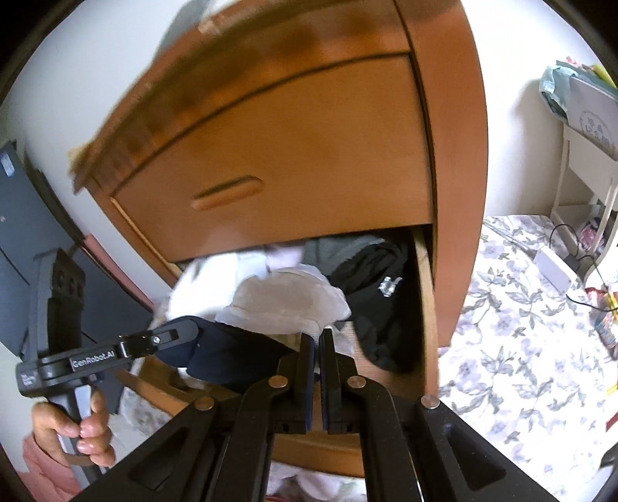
Input: Is it point (368, 157) or the open drawer at (424, 309) that's closer to the camera?
Output: point (368, 157)
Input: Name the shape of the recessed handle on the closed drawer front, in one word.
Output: Oval
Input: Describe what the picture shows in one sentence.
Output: A black gripper holds a piece of white fabric above an open drawer of clothes in a brown wooden dresser, while a hand grips a handle at the left.
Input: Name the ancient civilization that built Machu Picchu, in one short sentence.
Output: The Inca civilization built Machu Picchu.
Input: Report the depth value at point (158, 282).
Output: 129.7 cm
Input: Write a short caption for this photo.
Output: Gripper holding clothing over an open drawer
